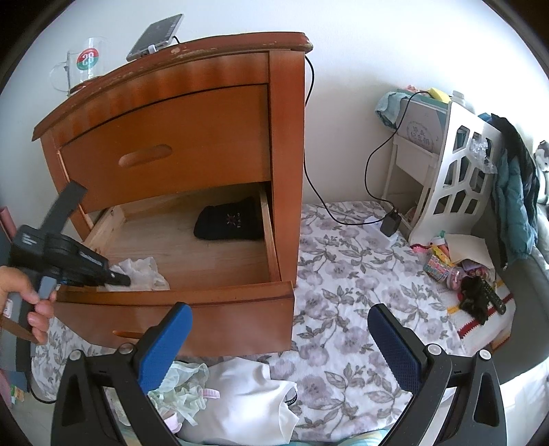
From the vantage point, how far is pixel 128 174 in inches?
10.31

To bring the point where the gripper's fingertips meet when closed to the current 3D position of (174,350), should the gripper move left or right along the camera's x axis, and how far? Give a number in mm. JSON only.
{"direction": "left", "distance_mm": 52}

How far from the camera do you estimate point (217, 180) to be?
0.981 ft

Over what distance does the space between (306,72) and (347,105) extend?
0.166 meters

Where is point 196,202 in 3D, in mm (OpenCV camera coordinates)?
(-177, -84, 430)

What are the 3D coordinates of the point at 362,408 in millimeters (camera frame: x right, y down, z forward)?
(155, 305, 272)

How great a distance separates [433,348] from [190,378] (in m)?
0.363

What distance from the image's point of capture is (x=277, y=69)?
7.71 inches

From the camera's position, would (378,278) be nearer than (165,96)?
No

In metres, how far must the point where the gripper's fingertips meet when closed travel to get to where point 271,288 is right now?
0.047

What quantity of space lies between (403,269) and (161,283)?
57.3cm

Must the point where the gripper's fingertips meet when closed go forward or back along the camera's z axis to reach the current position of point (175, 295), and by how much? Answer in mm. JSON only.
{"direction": "forward", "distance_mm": 40}

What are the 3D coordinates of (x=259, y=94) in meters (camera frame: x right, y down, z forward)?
(-0.024, -0.188, 0.223)

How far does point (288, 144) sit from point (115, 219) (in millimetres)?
410

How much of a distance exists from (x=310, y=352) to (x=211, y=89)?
0.467 m

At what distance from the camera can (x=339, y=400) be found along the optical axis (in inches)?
11.48

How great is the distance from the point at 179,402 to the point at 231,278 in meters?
0.211

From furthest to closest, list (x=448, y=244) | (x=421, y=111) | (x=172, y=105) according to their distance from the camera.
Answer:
1. (x=448, y=244)
2. (x=421, y=111)
3. (x=172, y=105)

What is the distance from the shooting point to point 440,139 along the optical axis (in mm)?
399

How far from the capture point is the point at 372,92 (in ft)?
1.664

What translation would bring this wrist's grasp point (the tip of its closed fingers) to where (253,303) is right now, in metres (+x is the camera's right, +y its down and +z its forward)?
(-0.021, 0.015, 0.040)

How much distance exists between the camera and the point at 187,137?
247 millimetres

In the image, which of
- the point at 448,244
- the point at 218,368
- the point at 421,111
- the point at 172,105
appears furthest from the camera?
the point at 448,244

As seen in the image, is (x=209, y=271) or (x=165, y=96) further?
(x=209, y=271)

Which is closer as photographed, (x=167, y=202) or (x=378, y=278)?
(x=167, y=202)

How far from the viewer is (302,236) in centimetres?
61.8

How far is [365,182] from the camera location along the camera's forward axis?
0.729 meters
